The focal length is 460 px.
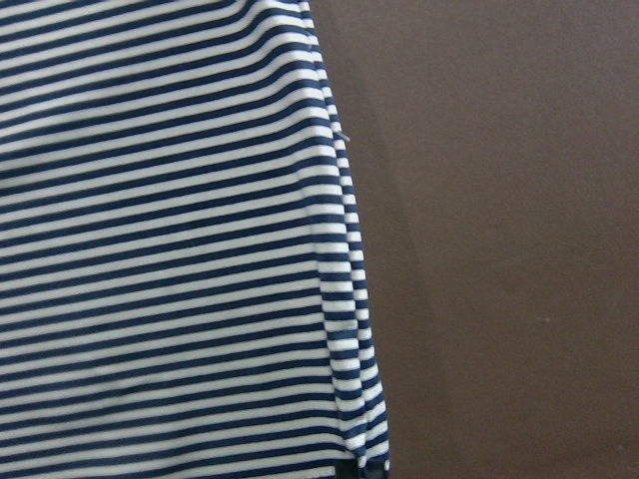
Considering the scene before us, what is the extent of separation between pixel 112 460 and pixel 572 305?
0.187 meters

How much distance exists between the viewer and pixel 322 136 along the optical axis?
0.545ft

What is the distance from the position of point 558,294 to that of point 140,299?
0.159 m

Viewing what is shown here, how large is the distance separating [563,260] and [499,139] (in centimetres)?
5.2

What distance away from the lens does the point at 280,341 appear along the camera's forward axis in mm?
172

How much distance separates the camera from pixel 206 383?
0.176 m

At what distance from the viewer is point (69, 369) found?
0.597ft

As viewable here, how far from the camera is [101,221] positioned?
17.9cm

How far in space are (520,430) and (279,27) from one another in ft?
0.577

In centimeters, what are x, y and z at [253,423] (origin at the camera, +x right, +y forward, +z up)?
(-2.5, 17.3, -7.0)

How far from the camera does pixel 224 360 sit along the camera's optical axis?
175 mm

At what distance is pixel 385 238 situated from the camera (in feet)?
0.579

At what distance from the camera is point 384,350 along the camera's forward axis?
0.177 meters

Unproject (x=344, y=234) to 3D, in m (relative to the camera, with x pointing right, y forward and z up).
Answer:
(0.009, 0.167, 0.001)

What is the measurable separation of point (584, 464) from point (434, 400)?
0.062m

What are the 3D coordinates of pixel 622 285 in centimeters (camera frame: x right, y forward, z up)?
(11.3, 17.3, -1.8)

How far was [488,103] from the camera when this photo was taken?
17.4 centimetres

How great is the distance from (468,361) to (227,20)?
0.517ft
